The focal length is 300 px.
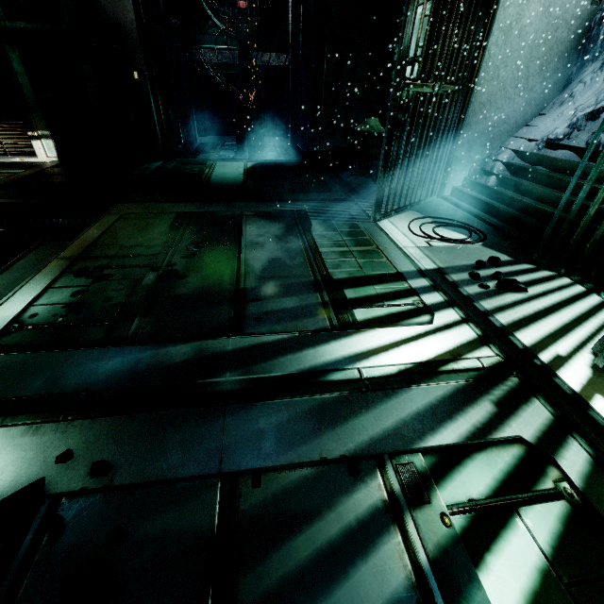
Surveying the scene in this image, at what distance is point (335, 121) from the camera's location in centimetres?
687

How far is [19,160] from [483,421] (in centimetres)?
975

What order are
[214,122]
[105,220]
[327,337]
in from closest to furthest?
[327,337] → [105,220] → [214,122]

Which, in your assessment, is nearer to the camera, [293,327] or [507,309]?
[293,327]

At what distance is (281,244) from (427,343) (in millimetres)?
1888

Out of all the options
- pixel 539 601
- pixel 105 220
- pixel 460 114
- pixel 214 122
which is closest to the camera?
pixel 539 601

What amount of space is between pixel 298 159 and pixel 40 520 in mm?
8606

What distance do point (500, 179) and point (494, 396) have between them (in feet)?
13.0

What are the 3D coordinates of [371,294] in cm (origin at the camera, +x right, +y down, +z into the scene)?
(59, -6, 256)

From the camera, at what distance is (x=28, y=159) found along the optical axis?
680 cm

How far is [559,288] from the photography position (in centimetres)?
275

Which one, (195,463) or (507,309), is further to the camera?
(507,309)

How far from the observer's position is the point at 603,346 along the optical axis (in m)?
2.01

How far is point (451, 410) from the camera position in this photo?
5.38ft

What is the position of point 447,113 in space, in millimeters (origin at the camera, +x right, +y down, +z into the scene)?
(2112, -2728, 4375)

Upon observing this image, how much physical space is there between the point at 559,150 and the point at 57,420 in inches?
230

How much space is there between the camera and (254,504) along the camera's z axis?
4.03 feet

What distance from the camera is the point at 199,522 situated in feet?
3.84

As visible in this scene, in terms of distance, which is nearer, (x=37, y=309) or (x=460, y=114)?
(x=37, y=309)

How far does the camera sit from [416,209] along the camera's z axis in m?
4.54

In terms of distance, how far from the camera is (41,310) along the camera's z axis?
7.40 ft

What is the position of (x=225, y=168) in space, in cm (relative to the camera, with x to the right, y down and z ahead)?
(-165, -287, 649)

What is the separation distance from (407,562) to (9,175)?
8487 millimetres
